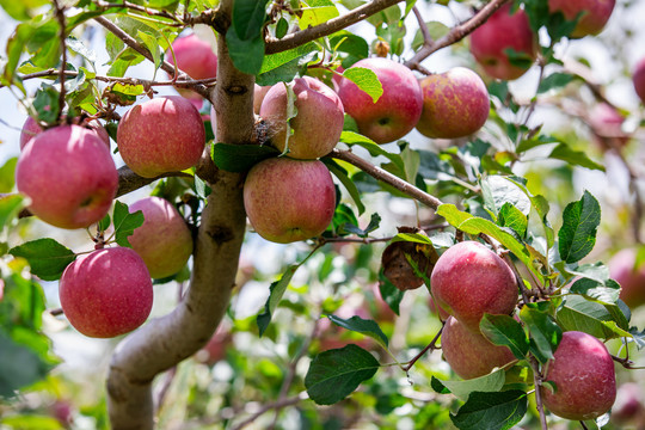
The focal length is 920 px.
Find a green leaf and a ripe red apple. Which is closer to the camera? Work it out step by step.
Green leaf: pixel (472, 385), depth ≈ 81.3 cm
Ripe red apple: pixel (67, 177), depth ≈ 68.0 cm
Compare the depths: 68.0 < 81.3
Closer to the camera: ripe red apple
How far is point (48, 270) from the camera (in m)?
0.875
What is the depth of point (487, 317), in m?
0.784
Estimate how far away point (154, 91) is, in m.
0.848
